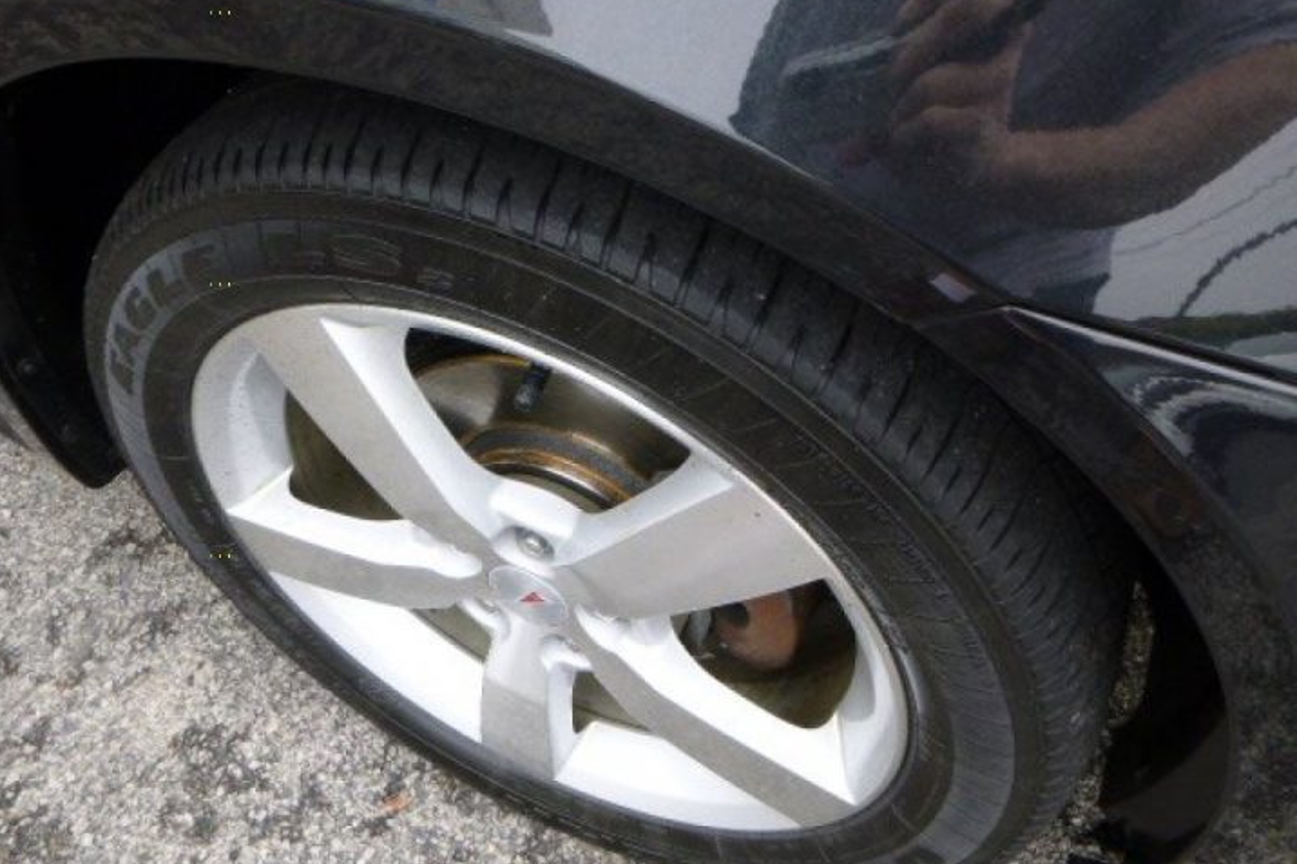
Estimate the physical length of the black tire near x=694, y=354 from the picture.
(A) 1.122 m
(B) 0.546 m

B

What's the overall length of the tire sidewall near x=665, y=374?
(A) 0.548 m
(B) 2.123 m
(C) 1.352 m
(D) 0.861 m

A

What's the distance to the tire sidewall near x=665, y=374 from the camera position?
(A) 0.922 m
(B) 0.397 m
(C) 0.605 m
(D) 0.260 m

A

